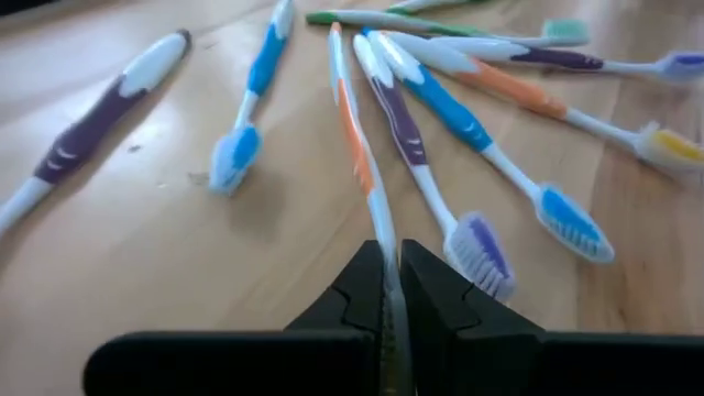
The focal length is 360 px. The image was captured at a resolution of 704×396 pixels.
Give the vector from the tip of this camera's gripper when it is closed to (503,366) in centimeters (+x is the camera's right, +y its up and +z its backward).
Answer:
(0.8, -0.1, 6.8)

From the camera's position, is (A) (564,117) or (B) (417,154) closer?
(B) (417,154)

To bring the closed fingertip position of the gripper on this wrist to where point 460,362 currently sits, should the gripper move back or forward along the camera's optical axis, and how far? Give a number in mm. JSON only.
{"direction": "back", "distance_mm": 55}

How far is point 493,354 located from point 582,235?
5.06 inches

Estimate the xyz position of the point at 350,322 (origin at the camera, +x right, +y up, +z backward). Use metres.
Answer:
(-0.001, -0.021, -0.060)

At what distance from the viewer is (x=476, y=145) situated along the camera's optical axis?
0.18 m

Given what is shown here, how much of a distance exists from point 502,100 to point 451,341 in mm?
183

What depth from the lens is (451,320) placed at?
0.201 feet

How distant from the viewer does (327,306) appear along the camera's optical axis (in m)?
0.07

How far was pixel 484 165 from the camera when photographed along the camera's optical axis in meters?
0.17

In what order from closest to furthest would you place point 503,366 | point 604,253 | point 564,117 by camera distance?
point 503,366 → point 604,253 → point 564,117

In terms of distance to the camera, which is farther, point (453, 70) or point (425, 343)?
point (453, 70)

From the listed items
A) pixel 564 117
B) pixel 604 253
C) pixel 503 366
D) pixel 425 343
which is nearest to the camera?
pixel 503 366

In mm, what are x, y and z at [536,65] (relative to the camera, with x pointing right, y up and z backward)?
(118, 88, -229)

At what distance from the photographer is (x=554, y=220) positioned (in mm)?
153

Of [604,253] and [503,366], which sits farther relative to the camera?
[604,253]

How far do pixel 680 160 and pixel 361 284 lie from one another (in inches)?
7.79

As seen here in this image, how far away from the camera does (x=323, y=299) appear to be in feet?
0.23

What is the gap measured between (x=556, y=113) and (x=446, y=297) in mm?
173

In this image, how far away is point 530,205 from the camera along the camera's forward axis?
0.536 ft

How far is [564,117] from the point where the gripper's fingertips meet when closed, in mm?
154

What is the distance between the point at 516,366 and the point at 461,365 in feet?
0.05

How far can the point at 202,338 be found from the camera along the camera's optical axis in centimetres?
3.5

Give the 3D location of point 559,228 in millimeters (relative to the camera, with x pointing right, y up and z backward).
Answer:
(88, -12, -151)

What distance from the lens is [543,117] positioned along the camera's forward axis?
201 mm

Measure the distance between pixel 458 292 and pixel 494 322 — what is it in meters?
0.01
